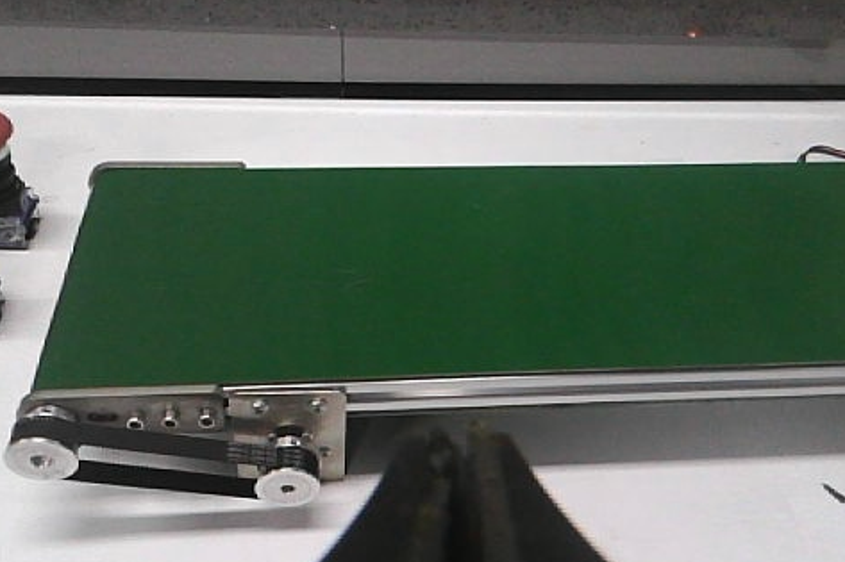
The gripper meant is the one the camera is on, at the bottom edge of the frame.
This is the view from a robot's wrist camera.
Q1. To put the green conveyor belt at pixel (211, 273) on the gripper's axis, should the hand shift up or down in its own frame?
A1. down

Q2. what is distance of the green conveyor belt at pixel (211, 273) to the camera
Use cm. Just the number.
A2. 41.8

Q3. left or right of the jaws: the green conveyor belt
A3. left

